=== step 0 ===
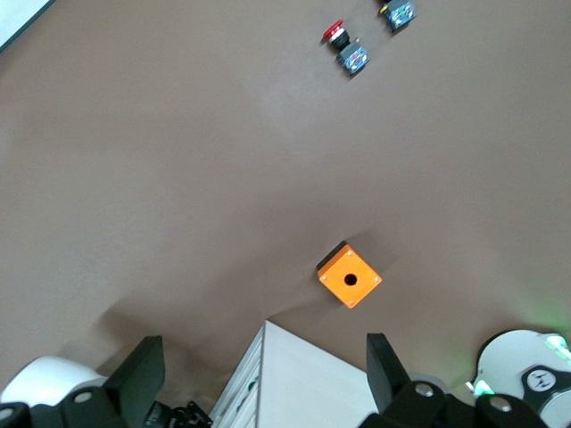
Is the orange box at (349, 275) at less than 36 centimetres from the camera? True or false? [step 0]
false
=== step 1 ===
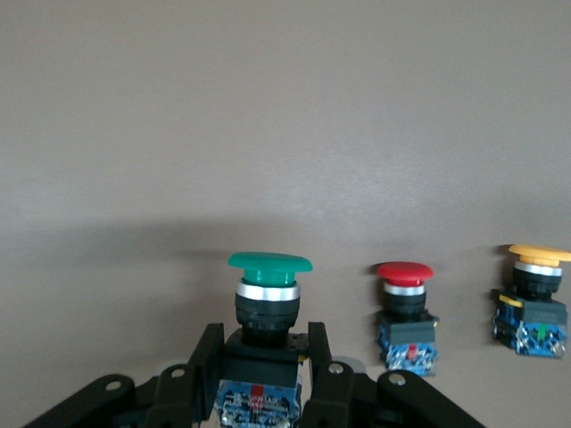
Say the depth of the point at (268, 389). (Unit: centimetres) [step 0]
45.6 centimetres
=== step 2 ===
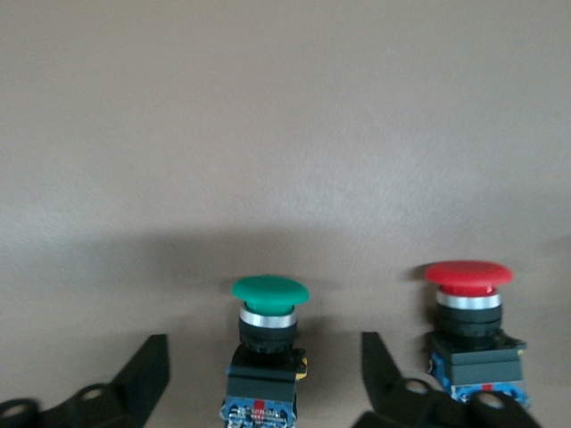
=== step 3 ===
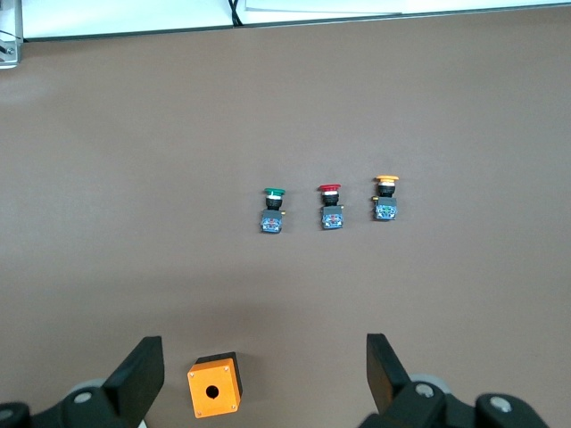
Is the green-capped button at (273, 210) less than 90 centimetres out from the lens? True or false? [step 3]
true
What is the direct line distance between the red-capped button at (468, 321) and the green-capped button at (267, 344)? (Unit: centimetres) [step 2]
9.5 centimetres
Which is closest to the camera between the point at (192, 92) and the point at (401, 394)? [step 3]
the point at (401, 394)
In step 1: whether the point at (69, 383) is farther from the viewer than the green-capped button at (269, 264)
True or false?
true
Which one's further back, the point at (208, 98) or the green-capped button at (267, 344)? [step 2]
the point at (208, 98)
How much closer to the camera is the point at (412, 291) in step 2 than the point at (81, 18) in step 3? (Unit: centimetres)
44.4 centimetres
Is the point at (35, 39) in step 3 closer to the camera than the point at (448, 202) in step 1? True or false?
false
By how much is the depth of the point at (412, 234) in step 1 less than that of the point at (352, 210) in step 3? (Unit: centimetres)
35.9 centimetres
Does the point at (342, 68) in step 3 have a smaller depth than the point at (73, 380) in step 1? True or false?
false
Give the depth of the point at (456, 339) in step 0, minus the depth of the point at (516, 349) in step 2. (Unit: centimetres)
50.0 centimetres
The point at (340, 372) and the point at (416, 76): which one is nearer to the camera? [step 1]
the point at (340, 372)
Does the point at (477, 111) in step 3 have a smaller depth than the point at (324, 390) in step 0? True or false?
false
